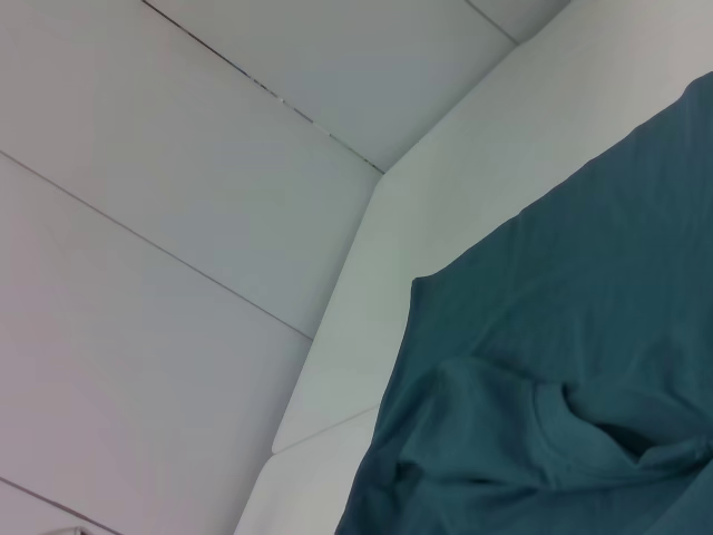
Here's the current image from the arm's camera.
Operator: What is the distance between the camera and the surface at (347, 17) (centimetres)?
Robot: 111.5cm
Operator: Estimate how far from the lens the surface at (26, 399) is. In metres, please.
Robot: 0.884m
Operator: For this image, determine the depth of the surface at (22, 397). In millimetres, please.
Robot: 883mm
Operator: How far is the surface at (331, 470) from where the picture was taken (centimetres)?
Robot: 76.0cm
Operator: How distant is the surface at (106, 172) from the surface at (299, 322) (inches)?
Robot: 15.6in
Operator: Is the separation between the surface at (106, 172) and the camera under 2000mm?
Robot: yep
